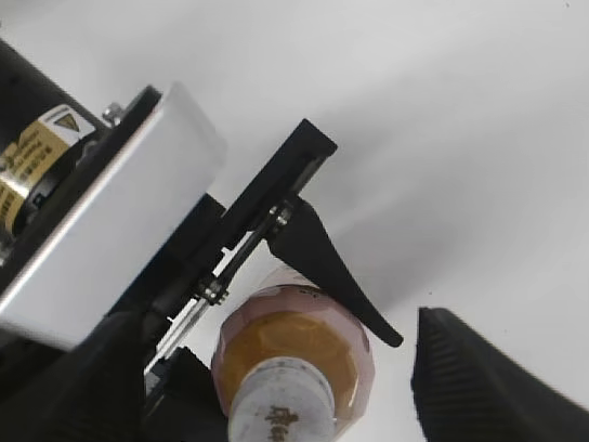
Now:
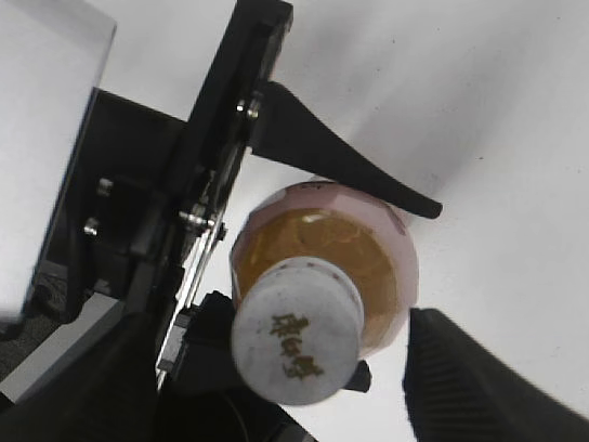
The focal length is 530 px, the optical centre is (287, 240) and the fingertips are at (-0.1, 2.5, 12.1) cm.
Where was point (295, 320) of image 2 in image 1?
[288, 414]
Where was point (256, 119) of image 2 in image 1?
[283, 226]
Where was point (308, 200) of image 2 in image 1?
[304, 306]
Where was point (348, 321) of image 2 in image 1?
[326, 425]
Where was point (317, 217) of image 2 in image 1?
[311, 324]
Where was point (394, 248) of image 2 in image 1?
[362, 366]
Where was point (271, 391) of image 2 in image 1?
out of view
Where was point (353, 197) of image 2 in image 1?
[339, 312]
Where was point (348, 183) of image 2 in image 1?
[337, 299]
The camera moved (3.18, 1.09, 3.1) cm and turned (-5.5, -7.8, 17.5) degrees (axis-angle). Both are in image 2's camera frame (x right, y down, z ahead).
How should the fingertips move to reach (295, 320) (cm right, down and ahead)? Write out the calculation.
In image 1: (288, 414)
Lens distortion: small
Without the rotation = (288, 414) rotated by (5.5, 7.8, -17.5) degrees = (403, 343)
Disparity in x = 403 - 295 = 108 px
Pixels from centre = 403 - 287 = 116 px
Depth = (focal length * move right - pixels from centre * move ahead) / disparity = (530 * 3.18 - 116 * 3.1) / 108 = (1685.4 - 359.6) / 108 = 1325.8 / 108 = 12.3 cm
Right of the camera = (x - centre x) * depth / focal length = (295 - 287) * 12.3 / 530 = 0.2 cm
Down from the camera = (y - centre y) * depth / focal length = (320 - 240) * 12.3 / 530 = 1.9 cm
From the fingertips = (right, down, depth) - fingertips = (0.2, 1.9, 12.3) - (-0.1, 2.5, 12.1) = (0.3, -0.6, 0.2) cm
Between the fingers? yes
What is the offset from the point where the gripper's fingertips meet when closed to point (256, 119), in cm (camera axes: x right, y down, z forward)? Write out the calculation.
In image 1: (283, 226)
Lens distortion: small
Without the rotation = (283, 226) rotated by (5.5, 7.8, -17.5) degrees = (343, 166)
Disparity in x = 343 - 256 = 87 px
Pixels from centre = 343 - 287 = 56 px
Depth = (focal length * move right - pixels from centre * move ahead) / disparity = (530 * 3.18 - 56 * 3.1) / 87 = (1685.4 - 173.6) / 87 = 1511.8 / 87 = 17.4 cm
Right of the camera = (x - centre x) * depth / focal length = (256 - 287) * 17.4 / 530 = -1.0 cm
Down from the camera = (y - centre y) * depth / focal length = (119 - 240) * 17.4 / 530 = -4.0 cm
From the fingertips = (right, down, depth) - fingertips = (-1.0, -4.0, 17.4) - (-0.1, 2.5, 12.1) = (-0.9, -6.5, 5.3) cm
Between the fingers? no
